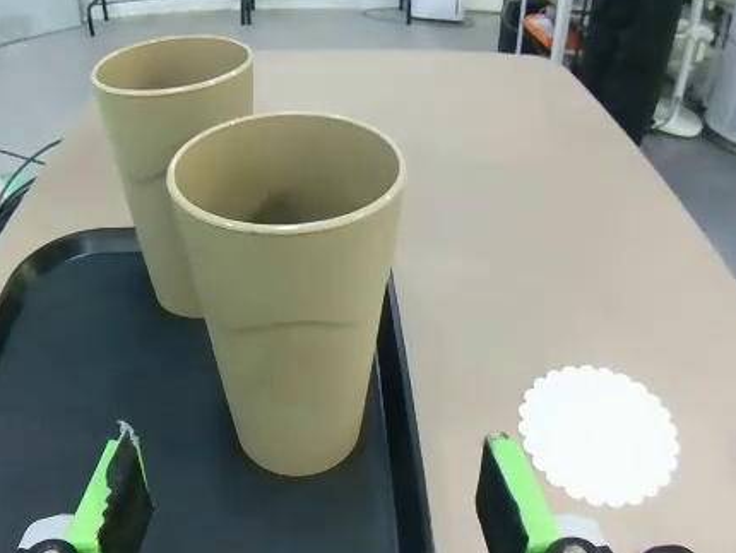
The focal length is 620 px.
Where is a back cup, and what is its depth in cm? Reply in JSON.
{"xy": [148, 163], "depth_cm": 30.7}
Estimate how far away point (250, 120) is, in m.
0.25
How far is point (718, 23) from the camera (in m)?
2.40
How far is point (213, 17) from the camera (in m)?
3.66
